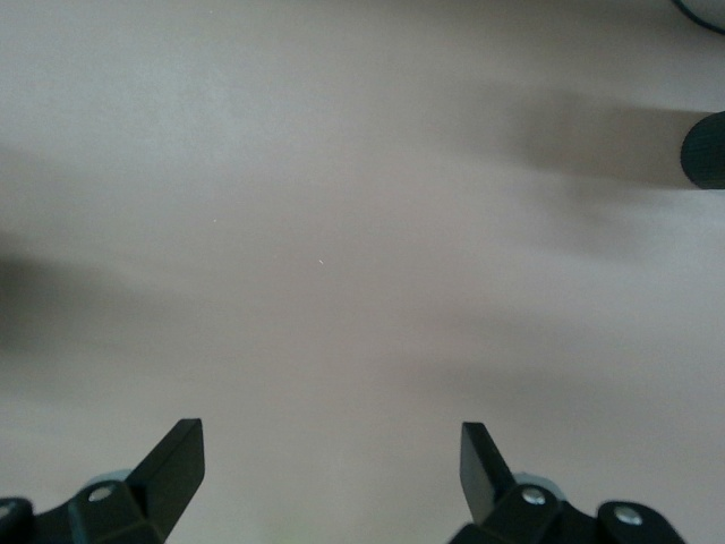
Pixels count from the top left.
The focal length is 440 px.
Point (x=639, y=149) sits 56cm from the camera.
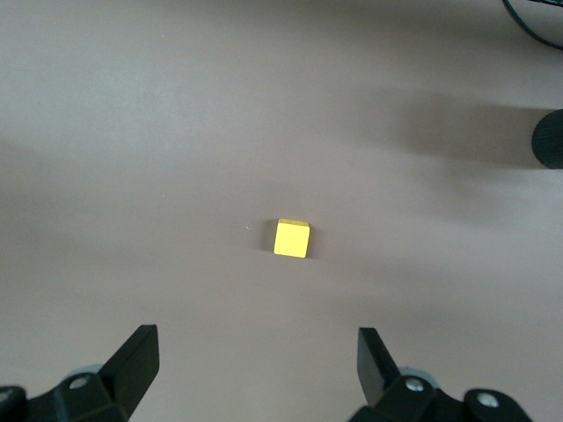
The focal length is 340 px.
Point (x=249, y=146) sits 55cm from the camera.
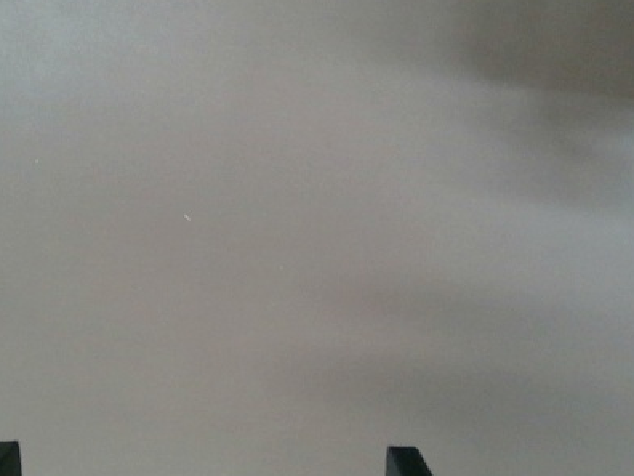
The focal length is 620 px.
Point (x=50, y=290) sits 58cm from the camera.
